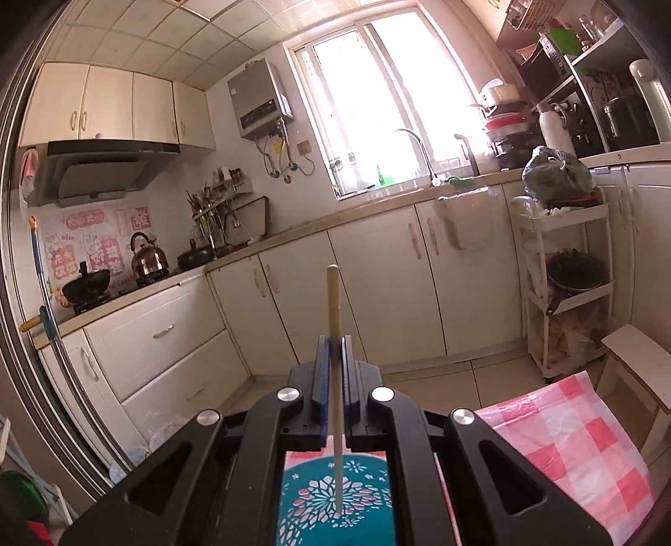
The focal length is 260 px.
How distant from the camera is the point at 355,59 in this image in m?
1.281

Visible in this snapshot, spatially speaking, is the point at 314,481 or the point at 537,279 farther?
the point at 537,279

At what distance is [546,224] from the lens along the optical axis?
561 mm

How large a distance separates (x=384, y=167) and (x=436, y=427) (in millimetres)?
1583

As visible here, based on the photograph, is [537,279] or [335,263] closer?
[537,279]

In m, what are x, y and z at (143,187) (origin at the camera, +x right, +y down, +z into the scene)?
(-1.380, -0.669, 1.384)

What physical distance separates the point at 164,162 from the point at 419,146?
5.024 feet

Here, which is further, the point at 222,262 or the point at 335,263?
the point at 222,262

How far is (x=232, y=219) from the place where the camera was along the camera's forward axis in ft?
5.452

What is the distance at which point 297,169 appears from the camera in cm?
155.1

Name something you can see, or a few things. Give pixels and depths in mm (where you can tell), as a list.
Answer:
- cream cabinet doors [378, 286]: 1051 mm
- single pale wooden chopstick [334, 303]

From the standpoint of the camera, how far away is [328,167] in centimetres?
150.2

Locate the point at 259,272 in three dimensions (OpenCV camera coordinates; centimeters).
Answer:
(-36.8, -4.1, 120.8)

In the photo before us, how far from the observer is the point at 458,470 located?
0.050 metres

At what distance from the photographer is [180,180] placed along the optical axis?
171.0cm

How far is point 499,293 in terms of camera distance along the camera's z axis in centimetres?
89.4

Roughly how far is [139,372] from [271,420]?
1.141 meters

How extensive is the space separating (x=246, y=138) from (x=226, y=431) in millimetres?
1812
